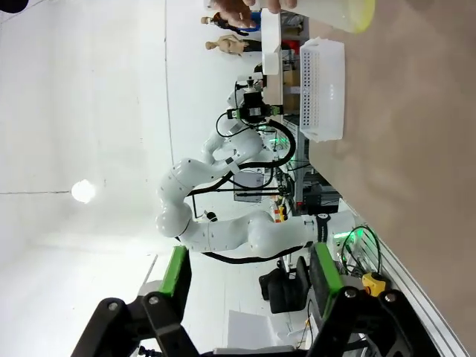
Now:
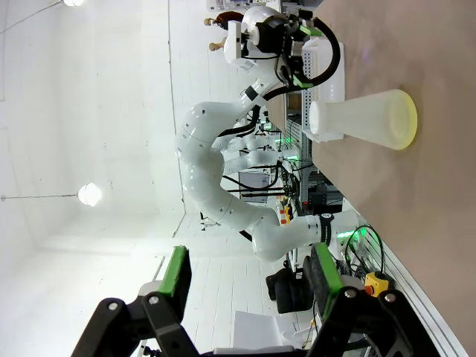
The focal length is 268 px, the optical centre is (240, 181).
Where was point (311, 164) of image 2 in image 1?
[307, 164]
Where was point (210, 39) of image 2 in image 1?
[206, 37]
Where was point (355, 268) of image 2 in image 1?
[351, 268]
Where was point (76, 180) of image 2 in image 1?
[70, 177]
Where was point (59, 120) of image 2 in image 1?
[53, 116]
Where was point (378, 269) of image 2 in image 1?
[375, 270]
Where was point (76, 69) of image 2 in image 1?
[72, 65]
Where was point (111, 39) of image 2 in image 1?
[107, 36]
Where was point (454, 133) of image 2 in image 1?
[457, 134]
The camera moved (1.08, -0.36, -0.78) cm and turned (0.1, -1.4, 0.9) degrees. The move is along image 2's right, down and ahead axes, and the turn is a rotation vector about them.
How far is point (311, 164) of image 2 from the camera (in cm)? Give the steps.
In image 1: (307, 164)
Lens distortion: small
Without the rotation = (307, 164) rotated by (-0.1, 1.4, -0.9) degrees = (314, 163)
Parallax in x = 314 − 311 = 3 px, too small to triangulate
Estimated depth ≈ 194.9 cm
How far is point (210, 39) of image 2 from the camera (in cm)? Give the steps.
In image 1: (206, 37)
Lens distortion: too large to triangulate
Estimated depth ≈ 423.1 cm
